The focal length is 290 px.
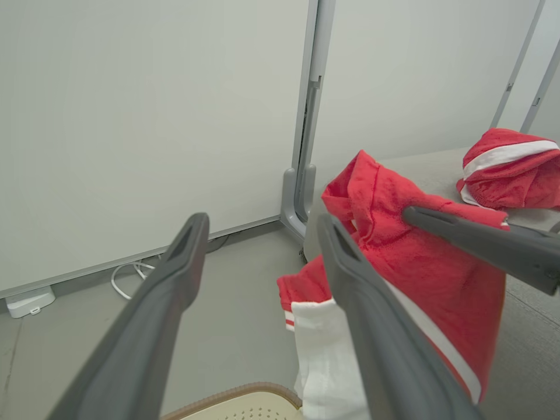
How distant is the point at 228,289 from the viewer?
2.500ft

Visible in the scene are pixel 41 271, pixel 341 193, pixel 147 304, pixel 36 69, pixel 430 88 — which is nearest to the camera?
pixel 147 304

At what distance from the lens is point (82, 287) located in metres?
0.724

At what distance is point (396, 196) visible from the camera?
17.8cm

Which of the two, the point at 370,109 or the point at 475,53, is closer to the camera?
the point at 370,109

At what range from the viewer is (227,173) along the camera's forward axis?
2.504 ft

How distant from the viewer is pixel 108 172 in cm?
60.1

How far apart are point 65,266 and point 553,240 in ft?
2.717

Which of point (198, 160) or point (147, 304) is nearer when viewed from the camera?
point (147, 304)

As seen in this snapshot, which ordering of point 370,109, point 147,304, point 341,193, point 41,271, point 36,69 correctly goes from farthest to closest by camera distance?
point 370,109, point 41,271, point 36,69, point 341,193, point 147,304

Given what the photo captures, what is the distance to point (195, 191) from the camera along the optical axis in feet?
2.421

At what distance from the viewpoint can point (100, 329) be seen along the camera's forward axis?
627 millimetres

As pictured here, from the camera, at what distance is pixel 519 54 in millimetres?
1187

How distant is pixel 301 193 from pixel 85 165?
612mm

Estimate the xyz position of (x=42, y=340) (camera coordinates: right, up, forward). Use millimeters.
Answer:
(-517, -286, 591)

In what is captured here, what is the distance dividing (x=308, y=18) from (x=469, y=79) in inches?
31.52

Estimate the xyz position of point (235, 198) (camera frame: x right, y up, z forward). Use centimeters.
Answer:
(-12.6, 3.2, 81.7)

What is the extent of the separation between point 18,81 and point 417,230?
64.8 centimetres

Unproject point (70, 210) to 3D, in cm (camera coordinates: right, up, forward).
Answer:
(-45.5, -0.1, 59.8)

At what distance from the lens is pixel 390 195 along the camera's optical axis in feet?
0.592

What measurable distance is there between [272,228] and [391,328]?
0.946 m

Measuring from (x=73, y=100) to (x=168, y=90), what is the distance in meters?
0.177

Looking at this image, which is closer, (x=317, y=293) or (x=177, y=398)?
(x=317, y=293)
